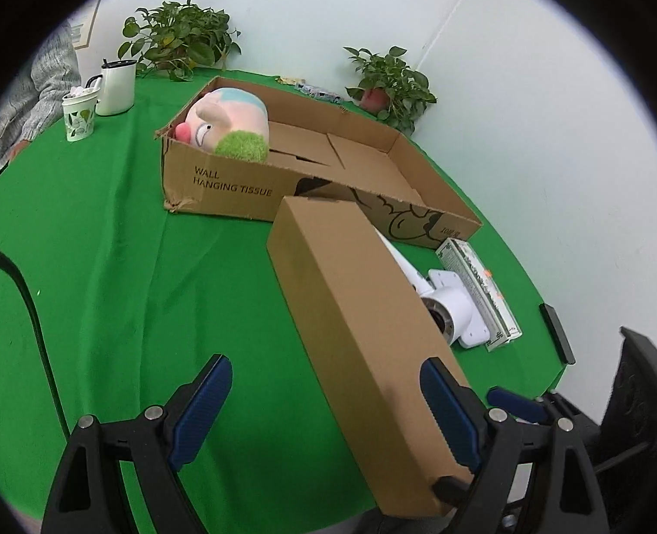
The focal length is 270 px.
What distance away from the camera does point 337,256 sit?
0.646 feet

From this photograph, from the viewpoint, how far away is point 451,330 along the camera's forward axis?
0.221 meters

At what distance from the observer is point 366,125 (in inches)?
22.12

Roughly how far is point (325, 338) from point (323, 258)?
0.056 m

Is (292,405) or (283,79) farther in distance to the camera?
(283,79)

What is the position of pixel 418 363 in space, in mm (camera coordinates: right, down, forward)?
(59, 62, 158)

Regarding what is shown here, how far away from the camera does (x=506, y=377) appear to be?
0.931 feet

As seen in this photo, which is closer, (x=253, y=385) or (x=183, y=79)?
(x=253, y=385)

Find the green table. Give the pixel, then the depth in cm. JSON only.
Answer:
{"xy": [106, 261], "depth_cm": 16.7}

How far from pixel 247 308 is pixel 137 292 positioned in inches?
3.65

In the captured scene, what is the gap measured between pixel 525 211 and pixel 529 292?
0.273 metres

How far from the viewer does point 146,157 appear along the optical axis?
277 mm

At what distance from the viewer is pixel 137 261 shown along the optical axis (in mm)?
184

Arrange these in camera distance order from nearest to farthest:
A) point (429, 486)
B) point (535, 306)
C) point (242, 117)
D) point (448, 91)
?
point (429, 486), point (242, 117), point (535, 306), point (448, 91)

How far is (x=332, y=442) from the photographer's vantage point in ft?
0.521

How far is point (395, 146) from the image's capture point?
608 millimetres

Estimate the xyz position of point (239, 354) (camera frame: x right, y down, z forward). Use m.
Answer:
(-0.065, 0.063, 0.178)

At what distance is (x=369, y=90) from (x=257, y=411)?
1.299m
